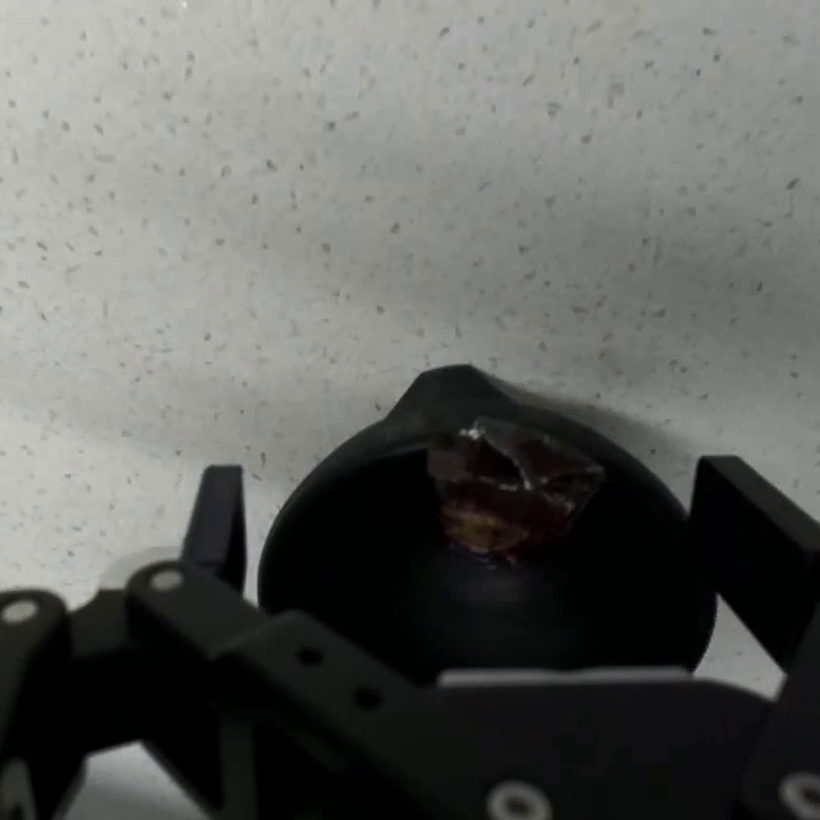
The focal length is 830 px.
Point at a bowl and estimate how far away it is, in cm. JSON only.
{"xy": [372, 570], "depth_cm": 25.3}
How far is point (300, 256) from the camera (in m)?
0.24
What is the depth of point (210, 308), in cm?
25.7
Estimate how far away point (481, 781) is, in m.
0.07
